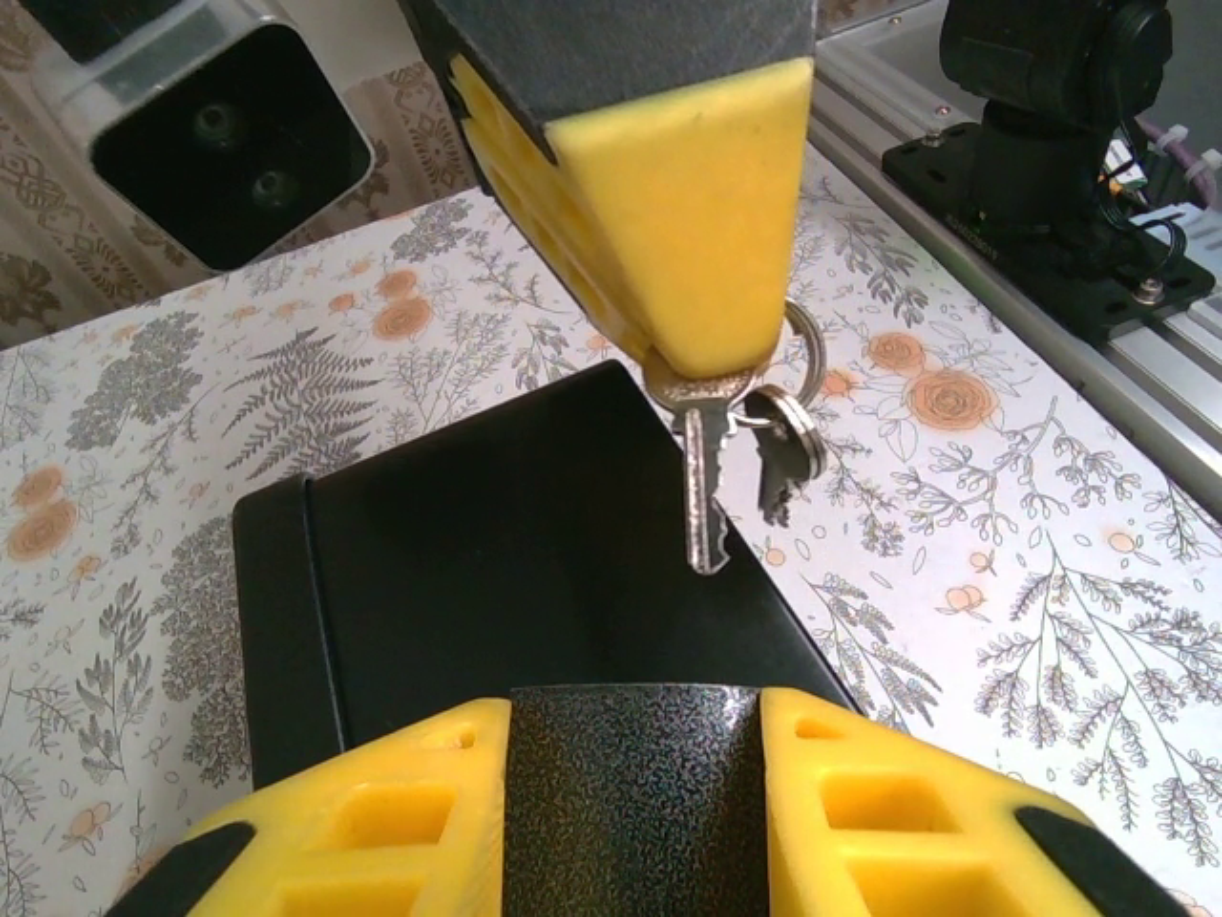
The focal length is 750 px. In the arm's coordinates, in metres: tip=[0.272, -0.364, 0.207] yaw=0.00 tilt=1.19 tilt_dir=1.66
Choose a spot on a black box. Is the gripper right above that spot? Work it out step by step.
Black box: at (478, 554)
Where the gripper would land: (631, 732)
Gap right in the picture ≈ -0.032 m
Gap up in the picture ≈ 0.041 m
Picture right, in the arm's axes = (cos(yaw), sin(yaw)) = (cos(0.00), sin(0.00)) = (1.000, 0.000)
Picture up, in the arm's axes = (-sin(yaw), cos(yaw)) = (0.000, 1.000)
Move = gap right · picture right + gap up · picture up = -0.032 · (1.000, 0.000) + 0.041 · (0.000, 1.000) = (-0.032, 0.041) m
Goal = tip + move = (0.272, -0.364) + (-0.032, 0.041) = (0.240, -0.323) m
Length of the move = √((-0.032)² + 0.041²) = 0.052 m
Lined up (within 0.02 m)? 0.052 ≥ 0.02, so no
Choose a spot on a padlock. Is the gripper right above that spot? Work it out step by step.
Padlock: at (640, 803)
Where the gripper would land: (631, 732)
Gap right in the picture ≈ 0.002 m
Gap up in the picture ≈ -0.012 m
Picture right, in the arm's axes = (cos(yaw), sin(yaw)) = (cos(0.00), sin(0.00)) = (1.000, 0.000)
Picture up, in the arm's axes = (-sin(yaw), cos(yaw)) = (0.000, 1.000)
Move = gap right · picture right + gap up · picture up = 0.002 · (1.000, 0.000) + (-0.012) · (0.000, 1.000) = (0.002, -0.012) m
Goal = tip + move = (0.272, -0.364) + (0.002, -0.012) = (0.274, -0.376) m
Length of the move = √(0.002² + (-0.012)²) = 0.012 m
Lined up (within 0.02 m)? 0.012 < 0.02, so yes
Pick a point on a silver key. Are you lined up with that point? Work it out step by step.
Silver key: at (703, 488)
Where the gripper would land: (631, 732)
Gap right in the picture ≈ 0.013 m
Gap up in the picture ≈ 0.025 m
Picture right, in the arm's axes = (cos(yaw), sin(yaw)) = (cos(0.00), sin(0.00)) = (1.000, 0.000)
Picture up, in the arm's axes = (-sin(yaw), cos(yaw)) = (0.000, 1.000)
Move = gap right · picture right + gap up · picture up = 0.013 · (1.000, 0.000) + 0.025 · (0.000, 1.000) = (0.013, 0.025) m
Goal = tip + move = (0.272, -0.364) + (0.013, 0.025) = (0.285, -0.339) m
Length of the move = √(0.013² + 0.025²) = 0.028 m
Lined up (within 0.02 m)? 0.028 ≥ 0.02, so no
